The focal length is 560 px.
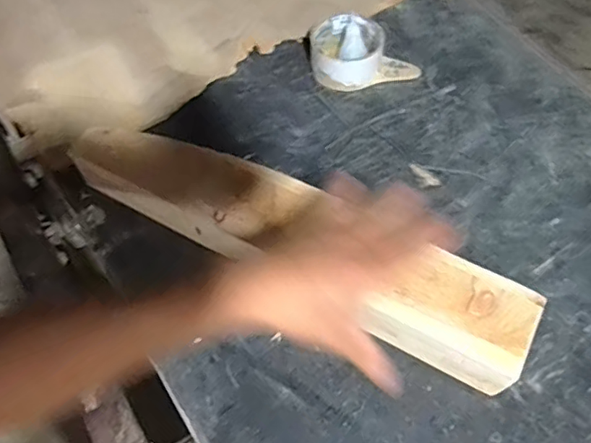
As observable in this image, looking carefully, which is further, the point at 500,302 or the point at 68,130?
the point at 68,130

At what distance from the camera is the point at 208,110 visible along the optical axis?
2.101ft

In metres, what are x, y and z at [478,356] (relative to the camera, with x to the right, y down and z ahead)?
(0.148, 0.110, 0.452)

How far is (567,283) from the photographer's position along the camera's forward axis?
543 millimetres

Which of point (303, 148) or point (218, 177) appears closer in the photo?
point (218, 177)

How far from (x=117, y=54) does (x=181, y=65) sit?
0.271ft

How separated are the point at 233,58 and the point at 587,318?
0.482 m

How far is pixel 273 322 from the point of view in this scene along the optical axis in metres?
0.357

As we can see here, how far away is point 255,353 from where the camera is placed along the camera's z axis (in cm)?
50.7

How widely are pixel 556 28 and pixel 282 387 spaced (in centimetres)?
180.4

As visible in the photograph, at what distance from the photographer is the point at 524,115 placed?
0.645 m

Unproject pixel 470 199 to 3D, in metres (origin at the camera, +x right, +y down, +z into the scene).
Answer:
(0.185, -0.023, 0.588)

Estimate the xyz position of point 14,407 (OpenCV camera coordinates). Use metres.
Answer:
(-0.163, 0.108, 0.323)

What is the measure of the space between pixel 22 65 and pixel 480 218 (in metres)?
0.561

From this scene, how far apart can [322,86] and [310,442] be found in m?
0.399

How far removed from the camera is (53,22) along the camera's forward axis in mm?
705

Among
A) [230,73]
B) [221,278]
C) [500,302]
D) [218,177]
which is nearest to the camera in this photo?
[221,278]

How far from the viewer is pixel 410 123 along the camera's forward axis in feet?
2.095

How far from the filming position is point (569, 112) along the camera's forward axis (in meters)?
0.648

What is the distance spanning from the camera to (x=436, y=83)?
66.9cm

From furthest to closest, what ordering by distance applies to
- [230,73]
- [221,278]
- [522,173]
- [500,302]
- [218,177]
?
[230,73] → [522,173] → [218,177] → [500,302] → [221,278]

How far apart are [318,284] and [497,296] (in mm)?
194

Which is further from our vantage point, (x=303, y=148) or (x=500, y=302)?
(x=303, y=148)
